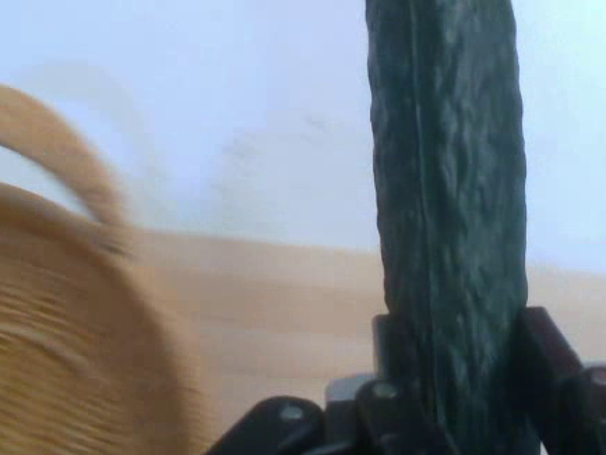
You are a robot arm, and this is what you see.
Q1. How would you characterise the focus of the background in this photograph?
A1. The background is noticeably blurred.

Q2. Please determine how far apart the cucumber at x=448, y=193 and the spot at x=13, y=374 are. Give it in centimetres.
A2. 28.9 cm.

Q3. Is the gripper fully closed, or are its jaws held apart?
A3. The jaws are held apart, with one visible on either side of the lower part of the view.

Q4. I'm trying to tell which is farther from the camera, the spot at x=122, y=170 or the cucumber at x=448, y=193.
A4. The spot at x=122, y=170.

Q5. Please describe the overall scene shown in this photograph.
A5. A long, dark green, bumpy-skinned vegetable resembling a cucumber extends upright between the dark jaws of a gripper. A brown woven basket with a handle appears on the left. Behind them are a light wood-coloured surface and a pale, whitish background.

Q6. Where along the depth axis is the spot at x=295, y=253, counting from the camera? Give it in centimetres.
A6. 43.5 cm.

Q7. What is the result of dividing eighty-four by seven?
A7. Twelve

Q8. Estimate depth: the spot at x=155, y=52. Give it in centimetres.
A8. 49.4 cm.

